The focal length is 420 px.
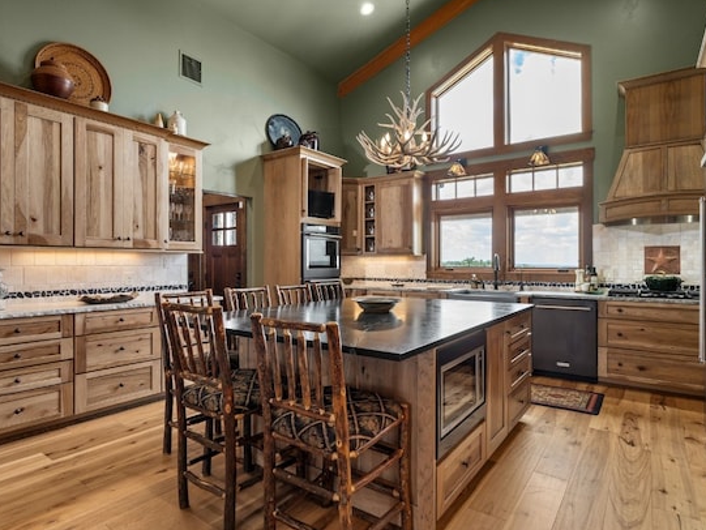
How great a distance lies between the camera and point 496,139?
5240mm

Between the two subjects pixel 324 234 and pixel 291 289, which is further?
pixel 324 234

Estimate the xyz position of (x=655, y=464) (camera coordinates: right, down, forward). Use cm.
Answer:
(179, 117, 251)

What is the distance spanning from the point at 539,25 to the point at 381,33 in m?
1.97

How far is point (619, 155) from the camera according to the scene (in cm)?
448

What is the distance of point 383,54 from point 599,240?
388 cm

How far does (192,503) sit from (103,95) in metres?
3.41

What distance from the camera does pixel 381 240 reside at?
5852 mm

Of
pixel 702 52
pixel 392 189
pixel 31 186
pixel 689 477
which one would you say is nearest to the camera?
pixel 689 477

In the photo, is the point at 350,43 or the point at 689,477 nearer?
the point at 689,477

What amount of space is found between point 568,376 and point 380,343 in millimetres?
3324

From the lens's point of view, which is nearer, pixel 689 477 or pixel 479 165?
pixel 689 477

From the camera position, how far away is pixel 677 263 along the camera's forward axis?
4.19m

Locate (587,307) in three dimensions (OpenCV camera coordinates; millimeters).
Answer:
(2256, 408, 4089)

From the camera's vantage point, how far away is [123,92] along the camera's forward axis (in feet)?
12.6

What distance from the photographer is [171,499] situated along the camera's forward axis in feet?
6.99

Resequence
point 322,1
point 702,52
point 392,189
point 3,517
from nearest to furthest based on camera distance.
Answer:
point 3,517 < point 702,52 < point 322,1 < point 392,189

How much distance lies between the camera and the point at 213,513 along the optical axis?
6.60 feet

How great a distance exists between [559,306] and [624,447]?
5.58 feet

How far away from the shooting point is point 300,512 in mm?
2026

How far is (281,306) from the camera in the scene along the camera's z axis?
3.17 m

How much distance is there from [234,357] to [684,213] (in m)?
3.86

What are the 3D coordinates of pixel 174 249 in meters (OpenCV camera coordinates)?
(-1.68, -0.14, 3.95)
